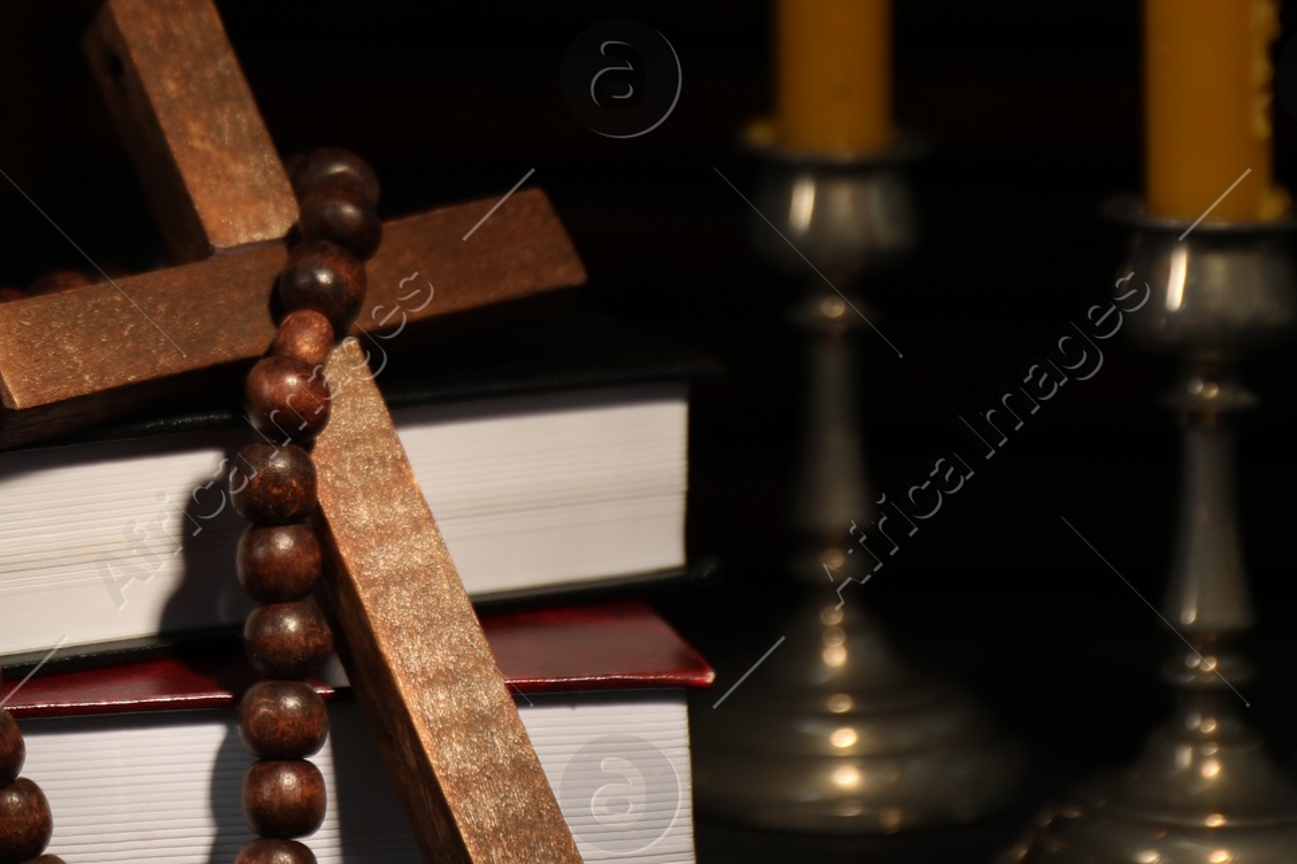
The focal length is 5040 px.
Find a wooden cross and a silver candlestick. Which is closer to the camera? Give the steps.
Wooden cross: pixel (365, 538), depth ≈ 73.3 cm
Silver candlestick: pixel (832, 648), depth ≈ 85.7 cm
Comparison: 73.3 < 85.7
Answer: wooden cross
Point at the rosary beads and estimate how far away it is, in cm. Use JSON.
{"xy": [263, 706], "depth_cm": 72.9}
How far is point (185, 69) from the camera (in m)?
0.787
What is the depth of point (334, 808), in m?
0.742
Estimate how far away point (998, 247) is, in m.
0.958
